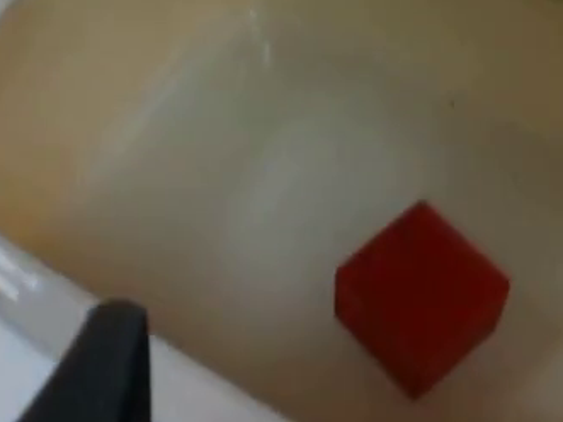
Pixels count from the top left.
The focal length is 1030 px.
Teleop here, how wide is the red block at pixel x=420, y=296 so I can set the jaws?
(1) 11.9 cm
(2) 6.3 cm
2
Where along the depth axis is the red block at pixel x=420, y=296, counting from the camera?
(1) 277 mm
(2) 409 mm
2
